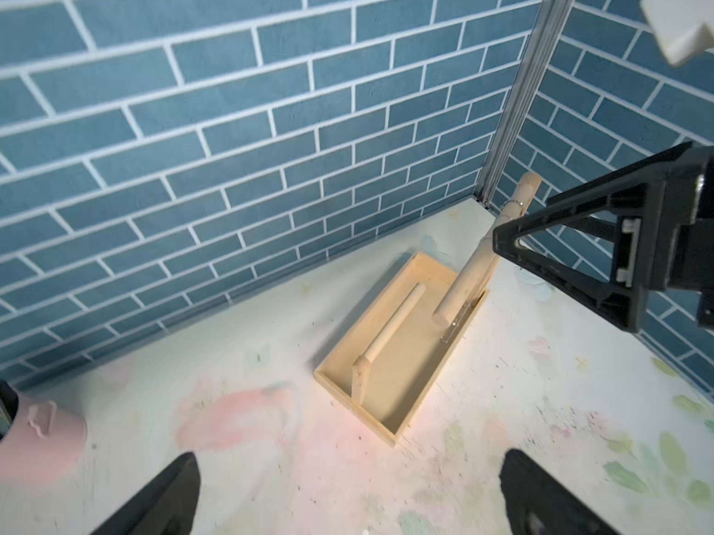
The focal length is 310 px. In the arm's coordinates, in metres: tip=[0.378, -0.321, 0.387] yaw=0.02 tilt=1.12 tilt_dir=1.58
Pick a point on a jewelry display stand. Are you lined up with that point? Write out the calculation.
Jewelry display stand: at (389, 328)
Going straight down, the gripper lands at: (344, 513)
Gap right in the picture ≈ 0.053 m
Gap up in the picture ≈ 0.170 m
Picture right, in the arm's axes = (cos(yaw), sin(yaw)) = (cos(0.02), sin(0.02)) = (1.000, 0.020)
Picture up, in the arm's axes = (-sin(yaw), cos(yaw)) = (-0.020, 1.000)
Move = gap right × picture right + gap up × picture up = 0.053 × (1.000, 0.020) + 0.170 × (-0.020, 1.000) = (0.050, 0.171) m
Goal = tip + move = (0.378, -0.321) + (0.050, 0.171) = (0.428, -0.150) m
Length of the move = √(0.050² + 0.171²) = 0.178 m
Lined up (within 0.02 m)? 0.178 ≥ 0.02, so no
